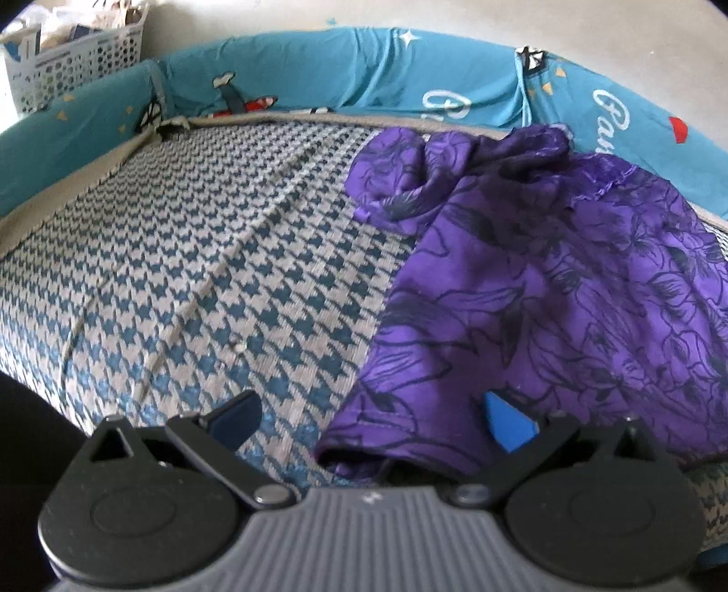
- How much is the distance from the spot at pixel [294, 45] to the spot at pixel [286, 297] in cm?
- Approx. 50.1 cm
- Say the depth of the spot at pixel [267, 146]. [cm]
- Approx. 40.9 cm
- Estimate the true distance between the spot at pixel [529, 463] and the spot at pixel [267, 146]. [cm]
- Approx. 46.6 cm
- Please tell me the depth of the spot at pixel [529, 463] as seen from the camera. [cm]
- Approx. 7.0 cm
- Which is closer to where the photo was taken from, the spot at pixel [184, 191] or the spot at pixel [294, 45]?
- The spot at pixel [184, 191]
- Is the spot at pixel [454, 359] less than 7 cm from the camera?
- No
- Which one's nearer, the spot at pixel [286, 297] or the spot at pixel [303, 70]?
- The spot at pixel [286, 297]
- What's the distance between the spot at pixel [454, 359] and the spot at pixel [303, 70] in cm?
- Approx. 55.2 cm
